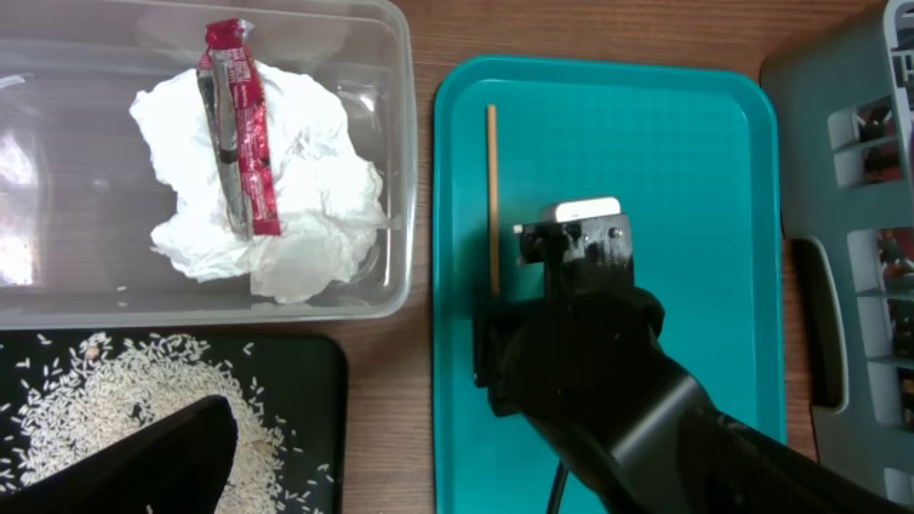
How far in the gripper's pointing direction does the red wrapper near (226, 33) lie beyond the fingertips? (in cm)
=> Looks like 20.8 cm.
In the camera on the hand, the red wrapper near (226, 33) is how much up or down from the gripper center line? (in cm)
=> 7.2 cm up in the wrist view.
How big is the sideways gap from the hand to the red wrapper near (226, 33), and which way? (in cm)
=> Something like 12.6 cm to the left.
